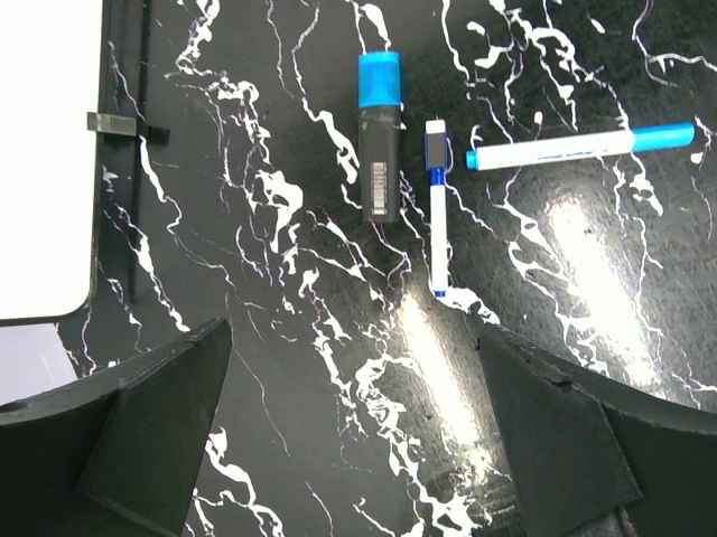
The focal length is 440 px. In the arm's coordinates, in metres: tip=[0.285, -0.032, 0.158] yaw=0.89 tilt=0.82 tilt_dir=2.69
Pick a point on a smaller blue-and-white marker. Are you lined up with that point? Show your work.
Smaller blue-and-white marker: pixel (437, 145)
Spot straight below the gripper: (409, 285)
Error right in the picture ≈ 0.017 m
Error up in the picture ≈ 0.088 m
Picture right, in the arm's axes = (cos(yaw), sin(yaw)) = (cos(0.89), sin(0.89)) = (0.629, 0.777)
Picture up, in the arm's axes = (-sin(yaw), cos(yaw)) = (-0.777, 0.629)
Move = error right * picture right + error up * picture up = 0.017 * (0.629, 0.777) + 0.088 * (-0.777, 0.629) = (-0.058, 0.069) m
Target = tip + move = (0.285, -0.032) + (-0.058, 0.069) = (0.227, 0.037) m
Length of the move = sqrt((-0.058)^2 + 0.069^2) = 0.090 m
Lined up (within 0.02 m)? 0.090 >= 0.02, so no
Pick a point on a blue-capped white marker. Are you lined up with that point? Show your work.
Blue-capped white marker: pixel (618, 142)
Spot straight below the gripper: (409, 285)
Error right in the picture ≈ 0.121 m
Error up in the picture ≈ 0.088 m
Picture right, in the arm's axes = (cos(yaw), sin(yaw)) = (cos(0.89), sin(0.89)) = (0.629, 0.777)
Picture up, in the arm's axes = (-sin(yaw), cos(yaw)) = (-0.777, 0.629)
Move = error right * picture right + error up * picture up = 0.121 * (0.629, 0.777) + 0.088 * (-0.777, 0.629) = (0.008, 0.149) m
Target = tip + move = (0.285, -0.032) + (0.008, 0.149) = (0.293, 0.117) m
Length of the move = sqrt(0.008^2 + 0.149^2) = 0.149 m
Lined up (within 0.02 m)? 0.149 >= 0.02, so no
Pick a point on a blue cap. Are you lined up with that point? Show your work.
Blue cap: pixel (379, 67)
Spot straight below the gripper: (409, 285)
Error right in the picture ≈ -0.020 m
Error up in the picture ≈ 0.137 m
Picture right, in the arm's axes = (cos(yaw), sin(yaw)) = (cos(0.89), sin(0.89)) = (0.629, 0.777)
Picture up, in the arm's axes = (-sin(yaw), cos(yaw)) = (-0.777, 0.629)
Move = error right * picture right + error up * picture up = -0.020 * (0.629, 0.777) + 0.137 * (-0.777, 0.629) = (-0.119, 0.071) m
Target = tip + move = (0.285, -0.032) + (-0.119, 0.071) = (0.166, 0.039) m
Length of the move = sqrt((-0.119)^2 + 0.071^2) = 0.139 m
Lined up (within 0.02 m)? 0.139 >= 0.02, so no
